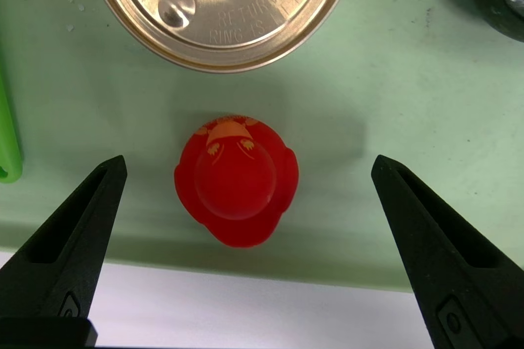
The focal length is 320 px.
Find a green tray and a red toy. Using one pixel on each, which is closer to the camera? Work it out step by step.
Green tray: at (405, 87), depth ≈ 12.0 cm
Red toy: at (236, 173), depth ≈ 9.4 cm
Comparison: 9.4 < 12.0
Closer: red toy
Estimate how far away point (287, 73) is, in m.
0.12
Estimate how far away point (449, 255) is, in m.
0.07
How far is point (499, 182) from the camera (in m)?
0.14
